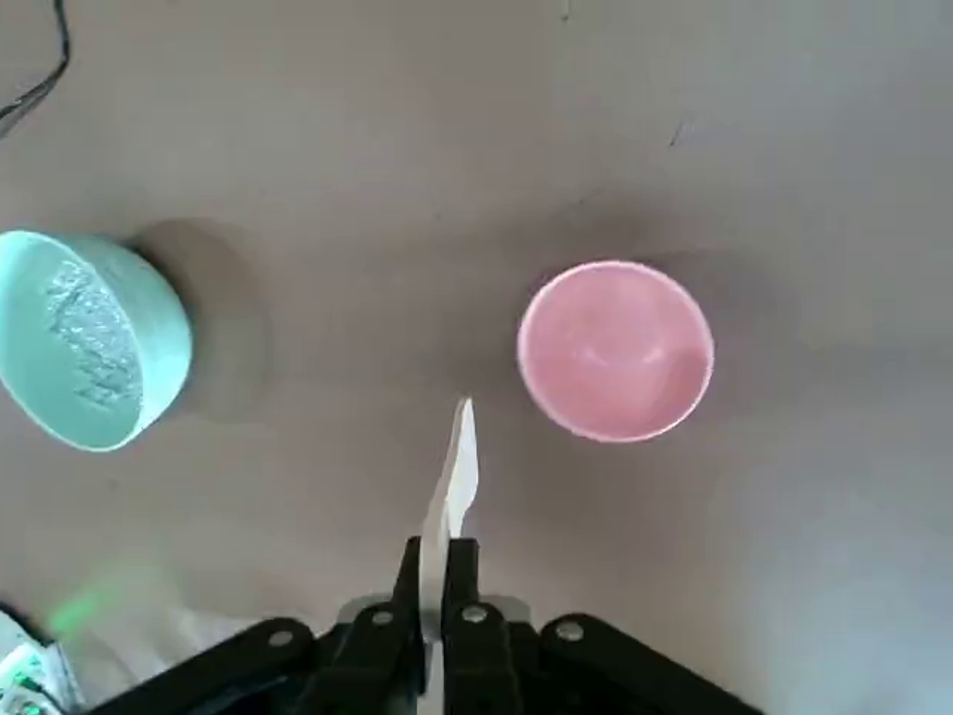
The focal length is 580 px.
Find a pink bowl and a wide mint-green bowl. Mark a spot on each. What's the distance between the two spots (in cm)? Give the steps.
Pink bowl: pixel (614, 346), depth ≈ 40.6 cm
Wide mint-green bowl: pixel (94, 326), depth ≈ 54.8 cm
Difference across the image ≈ 46.4 cm
Depth difference = 54.8 − 40.6 = 14.2 cm
Distance = √(difference across the image² + depth difference²) = √(46.4² + 14.2²) = 48.5 cm
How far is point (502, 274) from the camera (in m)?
0.428
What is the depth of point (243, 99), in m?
0.454
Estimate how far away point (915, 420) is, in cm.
36.4
